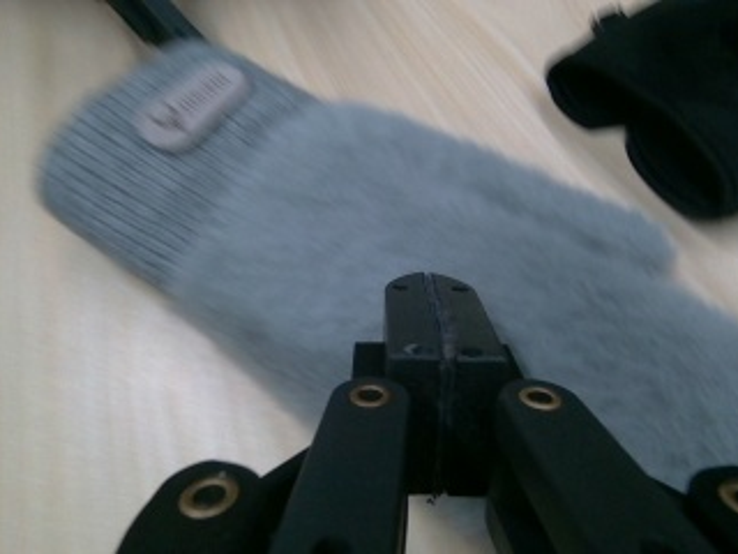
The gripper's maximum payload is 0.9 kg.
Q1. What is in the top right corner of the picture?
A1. A black fabric item

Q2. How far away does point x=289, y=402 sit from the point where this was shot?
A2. 13.3 centimetres

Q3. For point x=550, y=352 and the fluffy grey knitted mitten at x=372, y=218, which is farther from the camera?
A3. the fluffy grey knitted mitten at x=372, y=218

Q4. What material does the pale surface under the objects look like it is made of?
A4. Wood

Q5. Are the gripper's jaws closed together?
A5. Yes, they are closed

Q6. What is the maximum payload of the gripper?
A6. 0.9 kg

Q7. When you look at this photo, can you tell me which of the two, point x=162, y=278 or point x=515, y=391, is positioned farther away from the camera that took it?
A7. point x=162, y=278

